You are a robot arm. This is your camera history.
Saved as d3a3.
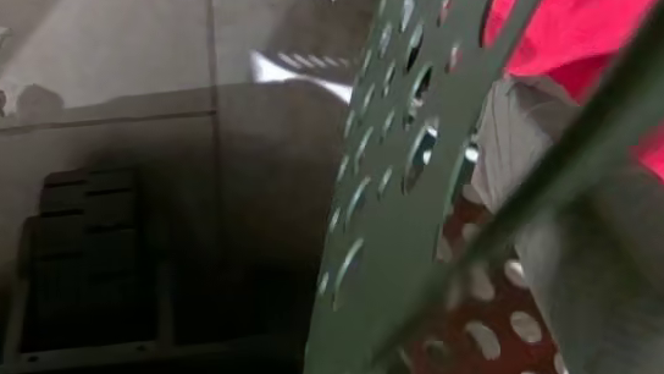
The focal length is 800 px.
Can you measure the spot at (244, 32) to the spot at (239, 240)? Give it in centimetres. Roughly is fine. 17 cm
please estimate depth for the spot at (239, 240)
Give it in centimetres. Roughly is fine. 59 cm
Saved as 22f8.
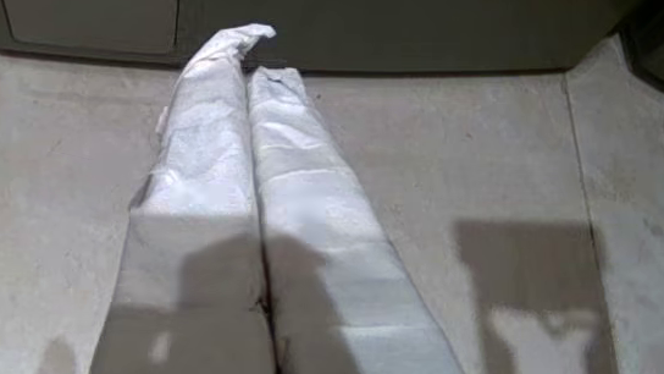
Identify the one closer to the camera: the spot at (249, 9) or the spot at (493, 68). The spot at (249, 9)
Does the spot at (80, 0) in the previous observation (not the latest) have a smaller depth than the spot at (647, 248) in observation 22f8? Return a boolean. True
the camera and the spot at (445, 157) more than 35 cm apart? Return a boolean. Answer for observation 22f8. True
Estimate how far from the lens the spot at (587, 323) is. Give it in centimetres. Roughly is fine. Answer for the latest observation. 82 cm
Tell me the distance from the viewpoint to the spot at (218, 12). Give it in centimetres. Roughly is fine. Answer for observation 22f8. 73 cm
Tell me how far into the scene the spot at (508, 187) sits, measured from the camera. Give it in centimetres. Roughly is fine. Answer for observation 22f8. 86 cm
